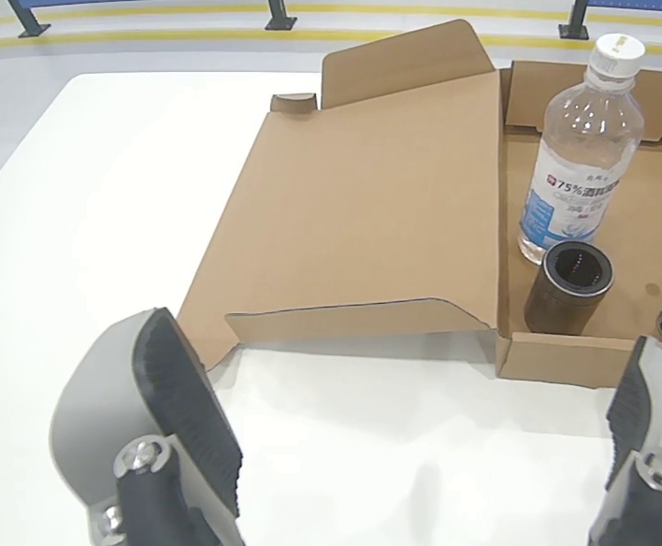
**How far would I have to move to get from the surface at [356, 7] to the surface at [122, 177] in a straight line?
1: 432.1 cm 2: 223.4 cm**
2

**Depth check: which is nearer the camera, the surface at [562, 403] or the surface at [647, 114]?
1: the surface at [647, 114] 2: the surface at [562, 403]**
2

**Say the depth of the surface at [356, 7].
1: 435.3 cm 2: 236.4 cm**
2

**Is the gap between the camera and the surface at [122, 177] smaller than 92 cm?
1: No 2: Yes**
2

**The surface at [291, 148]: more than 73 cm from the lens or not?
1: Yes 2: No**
2

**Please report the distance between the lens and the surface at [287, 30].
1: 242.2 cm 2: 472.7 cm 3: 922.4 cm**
1

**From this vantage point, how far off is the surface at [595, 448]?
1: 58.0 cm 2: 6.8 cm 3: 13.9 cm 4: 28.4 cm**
4

